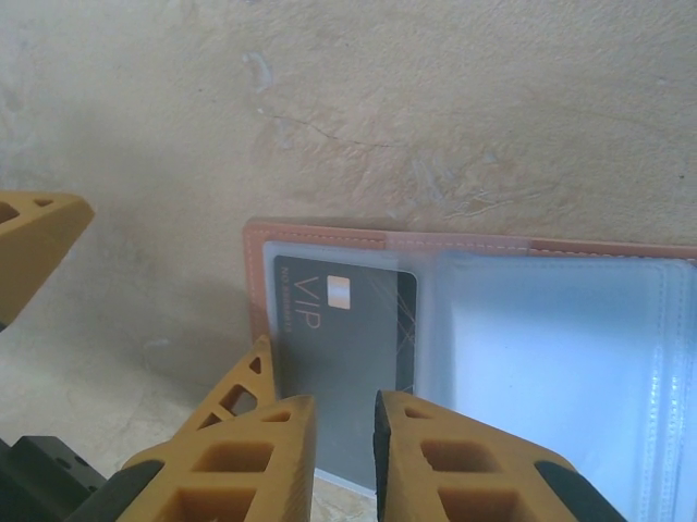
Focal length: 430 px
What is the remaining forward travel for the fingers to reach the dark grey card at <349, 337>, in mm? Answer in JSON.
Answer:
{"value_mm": 53}
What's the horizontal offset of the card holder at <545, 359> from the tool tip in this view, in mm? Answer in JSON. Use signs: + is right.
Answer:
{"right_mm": 56}
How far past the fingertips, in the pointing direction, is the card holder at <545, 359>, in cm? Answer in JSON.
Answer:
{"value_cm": 2.9}
